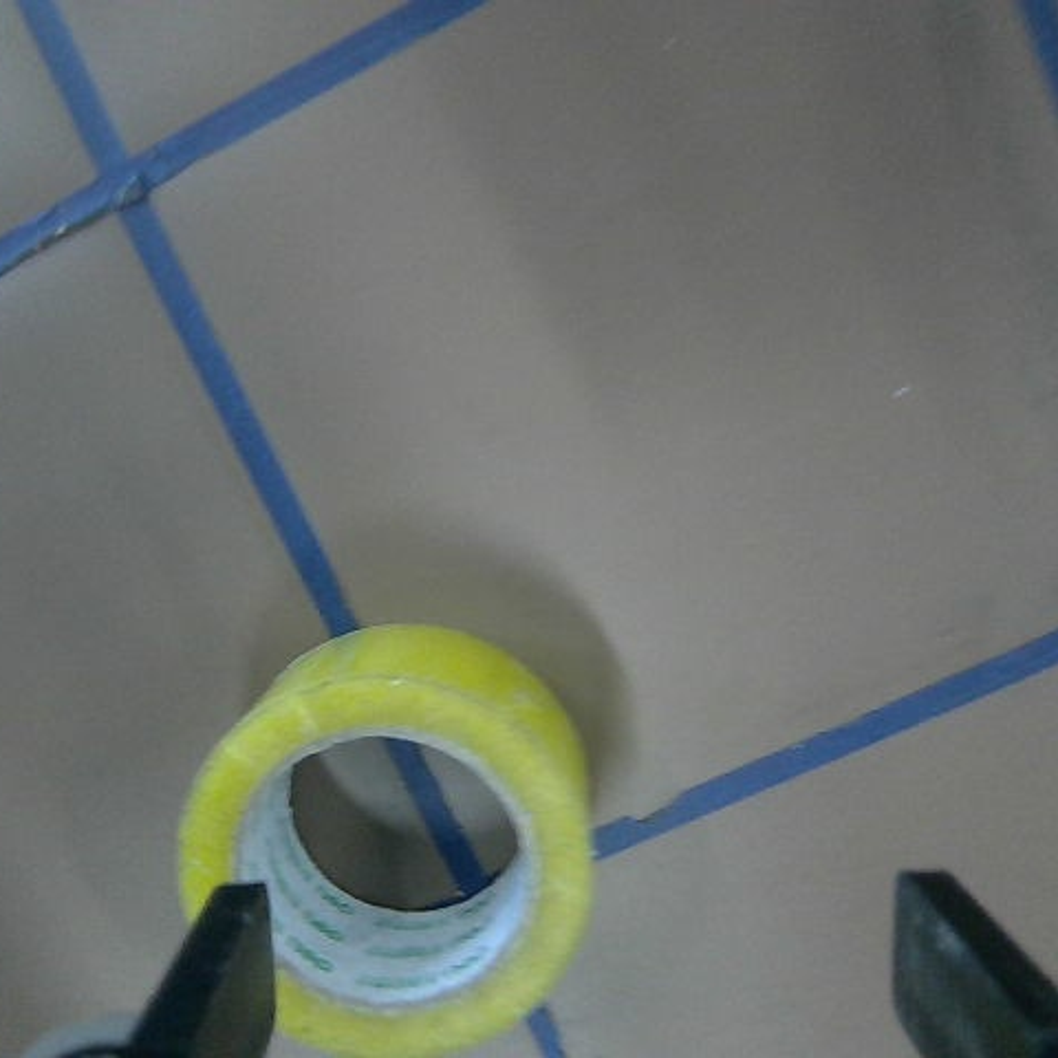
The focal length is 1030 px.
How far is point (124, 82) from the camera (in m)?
0.29
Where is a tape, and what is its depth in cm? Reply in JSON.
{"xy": [375, 981], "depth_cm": 28.9}
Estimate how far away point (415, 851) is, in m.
0.32
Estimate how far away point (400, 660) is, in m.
0.28
